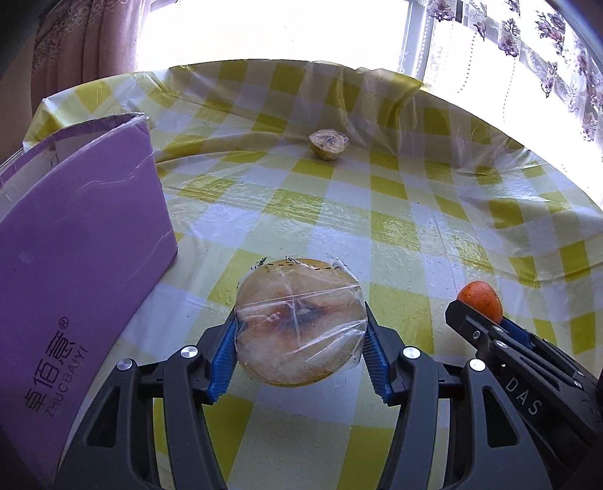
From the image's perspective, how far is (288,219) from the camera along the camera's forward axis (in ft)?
0.765

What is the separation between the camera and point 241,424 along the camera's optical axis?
0.323ft

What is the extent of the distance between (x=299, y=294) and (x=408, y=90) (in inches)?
17.70

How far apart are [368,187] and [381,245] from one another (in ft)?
0.401

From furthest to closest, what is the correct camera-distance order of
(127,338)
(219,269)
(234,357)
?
1. (219,269)
2. (127,338)
3. (234,357)

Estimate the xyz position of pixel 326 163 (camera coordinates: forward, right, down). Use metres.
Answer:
(0.356, 0.038, -0.140)

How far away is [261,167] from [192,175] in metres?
0.101

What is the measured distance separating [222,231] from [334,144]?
0.243 meters

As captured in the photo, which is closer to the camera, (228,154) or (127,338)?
(127,338)

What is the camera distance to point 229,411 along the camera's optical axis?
103mm

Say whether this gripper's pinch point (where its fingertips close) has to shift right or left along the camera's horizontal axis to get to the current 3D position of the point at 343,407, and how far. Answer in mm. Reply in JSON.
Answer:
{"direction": "right", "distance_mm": 24}

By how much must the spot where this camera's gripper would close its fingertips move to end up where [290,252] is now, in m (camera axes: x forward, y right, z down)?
(0.069, -0.011, -0.033)

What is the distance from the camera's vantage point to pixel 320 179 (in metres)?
0.309

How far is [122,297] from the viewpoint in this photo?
11.6cm

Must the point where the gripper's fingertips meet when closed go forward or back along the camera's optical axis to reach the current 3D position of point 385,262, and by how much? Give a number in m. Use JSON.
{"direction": "forward", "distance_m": 0.074}

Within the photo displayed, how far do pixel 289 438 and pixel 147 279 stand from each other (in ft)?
0.463

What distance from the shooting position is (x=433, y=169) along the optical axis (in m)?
0.387

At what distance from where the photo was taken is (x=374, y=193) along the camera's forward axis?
30.1 cm

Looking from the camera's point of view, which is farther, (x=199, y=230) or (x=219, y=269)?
(x=199, y=230)

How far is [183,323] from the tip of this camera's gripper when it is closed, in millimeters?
83

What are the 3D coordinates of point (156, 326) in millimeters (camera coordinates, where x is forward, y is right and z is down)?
(131, -101, 53)

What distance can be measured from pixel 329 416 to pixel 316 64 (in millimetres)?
497

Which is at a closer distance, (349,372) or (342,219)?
(349,372)

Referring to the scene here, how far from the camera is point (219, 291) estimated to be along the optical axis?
16.2 centimetres

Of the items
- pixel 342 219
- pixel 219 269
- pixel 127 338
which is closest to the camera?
pixel 127 338

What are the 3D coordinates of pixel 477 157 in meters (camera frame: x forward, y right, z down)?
(0.356, 0.364, -0.194)

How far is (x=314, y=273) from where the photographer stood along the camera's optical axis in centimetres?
10.8
